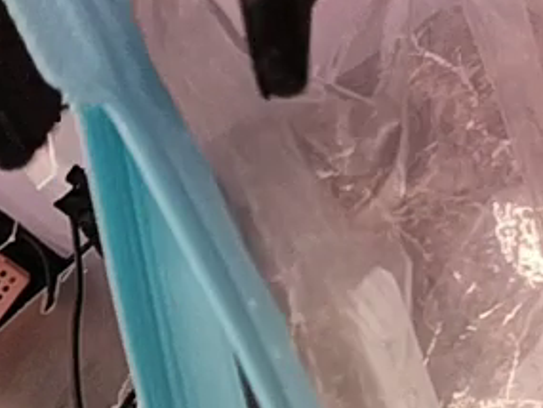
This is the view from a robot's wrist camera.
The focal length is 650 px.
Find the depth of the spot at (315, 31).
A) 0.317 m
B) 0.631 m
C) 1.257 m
B)
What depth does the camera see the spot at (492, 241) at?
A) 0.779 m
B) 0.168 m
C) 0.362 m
C)
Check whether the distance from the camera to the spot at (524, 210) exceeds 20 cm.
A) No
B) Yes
B)
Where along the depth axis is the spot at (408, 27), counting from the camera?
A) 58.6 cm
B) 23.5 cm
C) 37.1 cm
A)
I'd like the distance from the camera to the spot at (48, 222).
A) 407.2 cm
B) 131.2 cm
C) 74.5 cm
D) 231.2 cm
C)
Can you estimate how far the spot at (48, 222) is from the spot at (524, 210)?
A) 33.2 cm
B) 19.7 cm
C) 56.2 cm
C)
